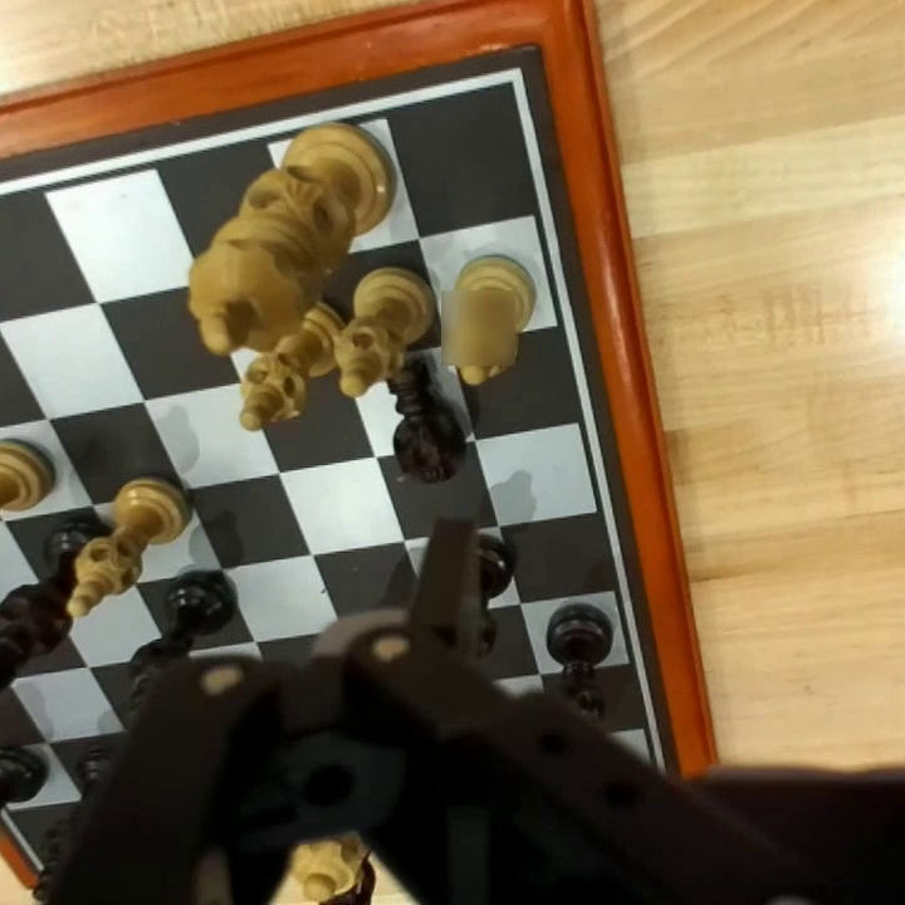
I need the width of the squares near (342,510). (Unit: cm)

~4cm

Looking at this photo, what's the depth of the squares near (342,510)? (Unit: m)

~0.37m

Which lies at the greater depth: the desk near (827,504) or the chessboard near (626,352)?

the desk

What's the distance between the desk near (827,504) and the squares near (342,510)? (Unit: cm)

~20cm

